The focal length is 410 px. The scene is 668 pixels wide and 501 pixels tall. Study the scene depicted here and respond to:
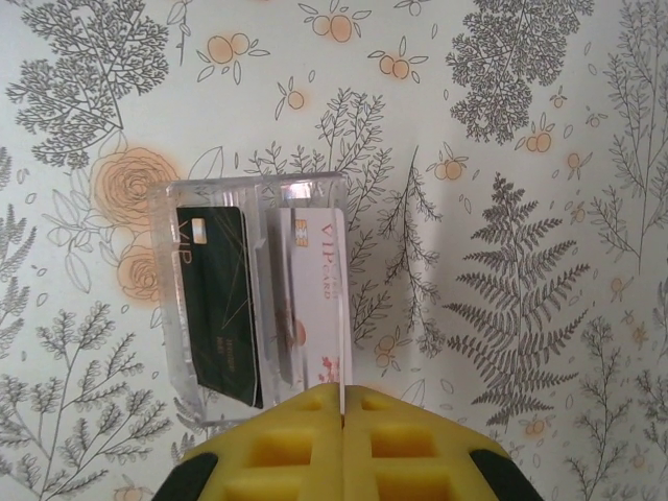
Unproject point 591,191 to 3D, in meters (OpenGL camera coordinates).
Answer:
(0.157, 0.036, -0.250)

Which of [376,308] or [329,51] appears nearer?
[329,51]

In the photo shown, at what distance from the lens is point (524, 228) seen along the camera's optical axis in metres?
0.243

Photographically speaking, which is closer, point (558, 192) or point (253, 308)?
point (253, 308)

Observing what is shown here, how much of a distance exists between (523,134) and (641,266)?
0.126m

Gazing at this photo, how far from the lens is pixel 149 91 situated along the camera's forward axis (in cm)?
19.0

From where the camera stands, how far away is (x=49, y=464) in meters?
0.204

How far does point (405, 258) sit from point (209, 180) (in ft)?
0.369

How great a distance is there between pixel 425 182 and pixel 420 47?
0.233ft

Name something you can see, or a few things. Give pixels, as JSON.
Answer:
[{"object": "clear tray", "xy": [168, 314]}]

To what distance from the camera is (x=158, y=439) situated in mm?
214

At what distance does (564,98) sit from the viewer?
0.237 meters

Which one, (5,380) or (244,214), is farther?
(5,380)

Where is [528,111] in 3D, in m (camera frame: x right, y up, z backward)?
(0.111, 0.080, -0.233)

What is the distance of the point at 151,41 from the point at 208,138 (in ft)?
0.163

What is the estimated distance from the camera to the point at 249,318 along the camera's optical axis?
0.167 metres

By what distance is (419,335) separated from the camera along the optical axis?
23.8cm

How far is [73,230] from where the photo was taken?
0.628 feet
